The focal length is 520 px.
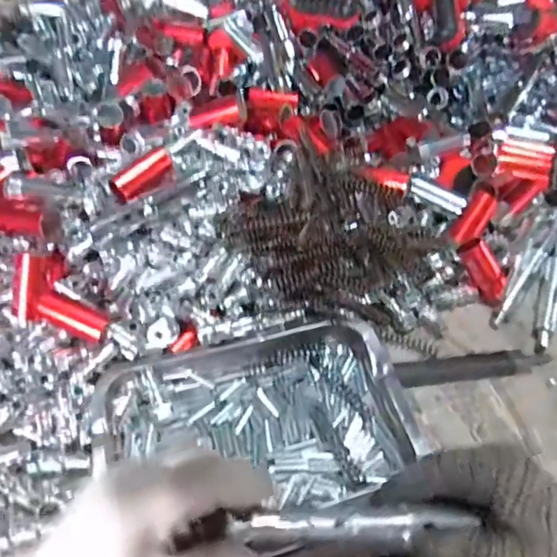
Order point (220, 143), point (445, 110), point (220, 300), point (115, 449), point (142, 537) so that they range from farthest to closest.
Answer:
point (445, 110)
point (220, 143)
point (220, 300)
point (115, 449)
point (142, 537)

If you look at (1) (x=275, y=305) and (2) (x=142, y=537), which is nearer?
(2) (x=142, y=537)

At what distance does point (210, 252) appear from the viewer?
1.683 ft

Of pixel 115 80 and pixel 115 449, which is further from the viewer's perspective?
pixel 115 80

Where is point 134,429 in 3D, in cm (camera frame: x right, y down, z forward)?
(-12.3, 12.9, 44.7)

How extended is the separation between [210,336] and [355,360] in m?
0.134

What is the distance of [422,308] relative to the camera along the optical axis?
52.0cm

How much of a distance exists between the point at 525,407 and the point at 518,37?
0.586 meters

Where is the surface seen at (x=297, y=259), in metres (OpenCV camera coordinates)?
(0.019, -0.019, 0.514)

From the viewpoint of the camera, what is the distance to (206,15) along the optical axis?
31.35 inches

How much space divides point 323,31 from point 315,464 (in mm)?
622

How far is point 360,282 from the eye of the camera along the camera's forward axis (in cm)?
52.9

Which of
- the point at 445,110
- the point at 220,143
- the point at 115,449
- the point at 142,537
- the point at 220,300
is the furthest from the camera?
the point at 445,110

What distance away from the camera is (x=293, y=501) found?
1.341 feet

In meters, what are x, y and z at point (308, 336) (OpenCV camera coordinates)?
(0.029, 0.056, 0.501)

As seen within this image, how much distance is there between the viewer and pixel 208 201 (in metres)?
0.530

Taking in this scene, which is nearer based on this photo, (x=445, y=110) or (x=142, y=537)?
(x=142, y=537)

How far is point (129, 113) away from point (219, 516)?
0.490 m

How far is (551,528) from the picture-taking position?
9.85 inches

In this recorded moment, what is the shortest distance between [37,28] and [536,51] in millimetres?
761

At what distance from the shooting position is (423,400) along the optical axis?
0.469 meters

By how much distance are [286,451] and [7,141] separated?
44.8 cm

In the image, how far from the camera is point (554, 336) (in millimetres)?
502
